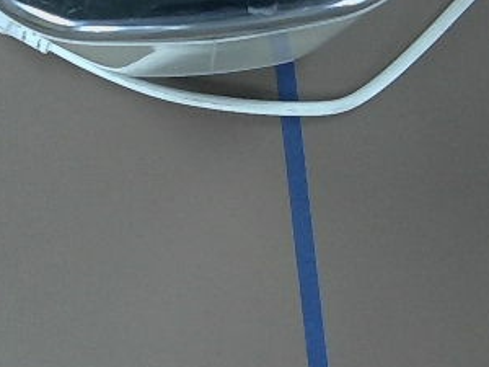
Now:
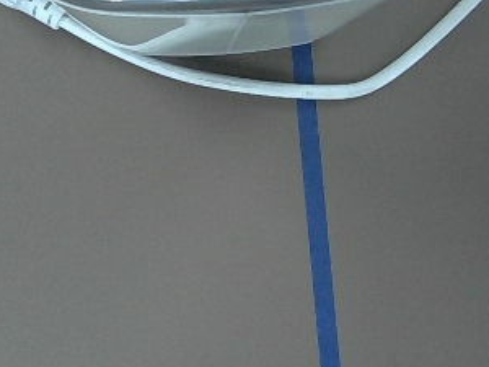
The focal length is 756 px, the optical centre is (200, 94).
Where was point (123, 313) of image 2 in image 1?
[115, 329]
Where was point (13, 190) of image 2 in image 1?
[7, 209]
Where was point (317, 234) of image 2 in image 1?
[303, 247]
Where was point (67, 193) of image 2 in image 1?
[59, 212]
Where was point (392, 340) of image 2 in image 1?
[379, 350]
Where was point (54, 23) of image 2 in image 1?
[43, 47]
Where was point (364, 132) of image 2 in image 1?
[347, 147]
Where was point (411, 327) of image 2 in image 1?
[398, 337]
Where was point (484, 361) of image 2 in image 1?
out of view
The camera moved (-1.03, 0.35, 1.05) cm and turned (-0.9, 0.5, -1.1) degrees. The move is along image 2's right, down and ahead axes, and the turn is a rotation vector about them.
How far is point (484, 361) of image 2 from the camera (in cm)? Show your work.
Match in image 1: out of view, so can't triangulate
Depth by eye ≈ 38.3 cm
